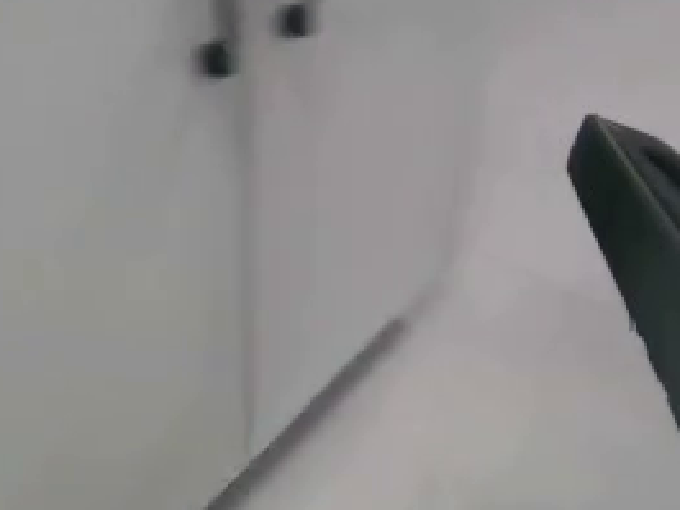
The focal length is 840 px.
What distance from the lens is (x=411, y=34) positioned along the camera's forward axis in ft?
2.450

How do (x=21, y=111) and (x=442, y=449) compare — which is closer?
(x=21, y=111)

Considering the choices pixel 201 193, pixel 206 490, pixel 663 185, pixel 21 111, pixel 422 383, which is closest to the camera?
pixel 663 185

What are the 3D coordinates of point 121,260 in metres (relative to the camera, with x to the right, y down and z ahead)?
(-0.146, 0.003, 0.546)

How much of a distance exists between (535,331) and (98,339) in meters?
0.783

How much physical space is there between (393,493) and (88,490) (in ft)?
1.455

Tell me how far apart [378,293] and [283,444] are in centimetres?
22.1

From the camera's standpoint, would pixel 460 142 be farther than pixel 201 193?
Yes

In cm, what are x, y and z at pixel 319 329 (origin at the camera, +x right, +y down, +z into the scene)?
(-2.4, 7.5, 88.4)

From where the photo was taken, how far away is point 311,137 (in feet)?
2.242

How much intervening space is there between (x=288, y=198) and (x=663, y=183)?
0.590 metres

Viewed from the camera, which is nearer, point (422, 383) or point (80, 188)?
point (80, 188)

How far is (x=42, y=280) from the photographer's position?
48.9 cm

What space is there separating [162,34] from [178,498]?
1.556ft

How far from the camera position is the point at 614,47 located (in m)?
1.803

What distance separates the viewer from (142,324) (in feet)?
1.976

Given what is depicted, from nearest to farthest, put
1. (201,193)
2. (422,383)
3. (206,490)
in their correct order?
1. (201,193)
2. (206,490)
3. (422,383)

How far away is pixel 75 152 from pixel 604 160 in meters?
0.392

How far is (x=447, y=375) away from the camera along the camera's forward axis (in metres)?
1.144

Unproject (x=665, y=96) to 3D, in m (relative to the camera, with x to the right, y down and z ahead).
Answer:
(0.597, -0.300, 1.638)

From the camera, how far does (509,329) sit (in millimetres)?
1218

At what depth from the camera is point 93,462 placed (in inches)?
24.89

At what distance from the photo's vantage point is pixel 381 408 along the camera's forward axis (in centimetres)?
108.5
